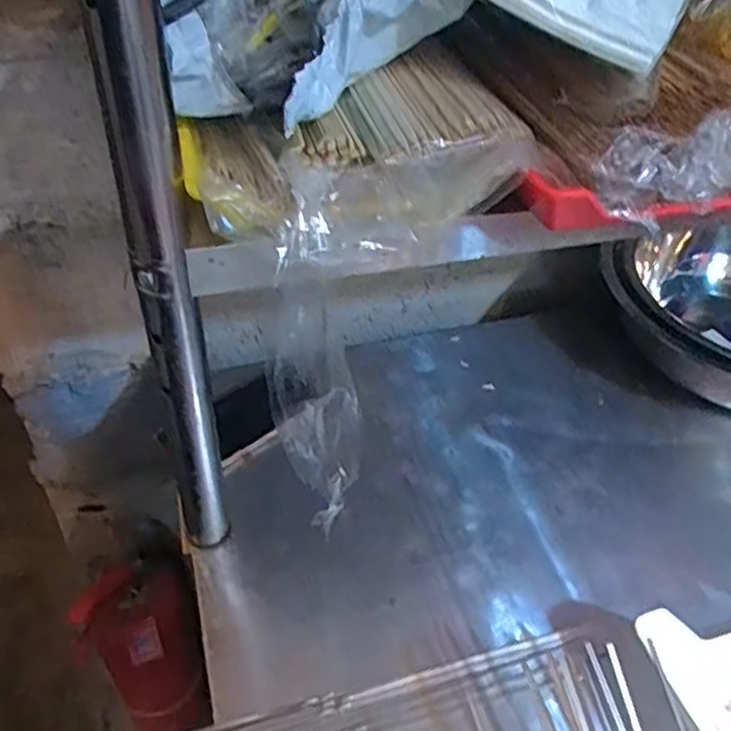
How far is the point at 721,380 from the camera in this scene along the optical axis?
0.73 metres

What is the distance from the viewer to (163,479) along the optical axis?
969 millimetres

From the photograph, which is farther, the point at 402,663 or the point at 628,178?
the point at 402,663

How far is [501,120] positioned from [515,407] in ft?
1.31

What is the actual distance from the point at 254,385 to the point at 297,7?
1.333ft

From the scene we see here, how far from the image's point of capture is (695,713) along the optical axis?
51.1cm

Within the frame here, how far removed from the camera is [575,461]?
0.69m

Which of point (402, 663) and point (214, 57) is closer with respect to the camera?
point (214, 57)

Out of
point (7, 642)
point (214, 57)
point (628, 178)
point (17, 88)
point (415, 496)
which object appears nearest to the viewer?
point (214, 57)

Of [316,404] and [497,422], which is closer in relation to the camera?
[316,404]

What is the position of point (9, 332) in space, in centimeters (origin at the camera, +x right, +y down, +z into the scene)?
(-35.2, -3.4, 70.4)

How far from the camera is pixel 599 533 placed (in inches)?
24.99

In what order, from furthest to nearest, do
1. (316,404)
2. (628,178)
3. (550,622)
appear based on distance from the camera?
(550,622)
(316,404)
(628,178)

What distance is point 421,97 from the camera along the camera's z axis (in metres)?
0.41

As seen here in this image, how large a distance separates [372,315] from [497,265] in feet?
0.58

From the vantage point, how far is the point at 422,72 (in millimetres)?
435

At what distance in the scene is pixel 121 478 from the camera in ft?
3.13

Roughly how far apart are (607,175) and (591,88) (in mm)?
55

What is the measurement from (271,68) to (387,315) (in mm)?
482

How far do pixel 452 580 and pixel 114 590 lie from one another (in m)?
0.52

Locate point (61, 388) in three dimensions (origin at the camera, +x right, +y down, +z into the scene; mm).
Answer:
(-344, 25, 806)

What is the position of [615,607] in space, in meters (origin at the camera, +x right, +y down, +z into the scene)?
(0.211, 0.202, 0.586)

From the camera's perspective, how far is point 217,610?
572 millimetres
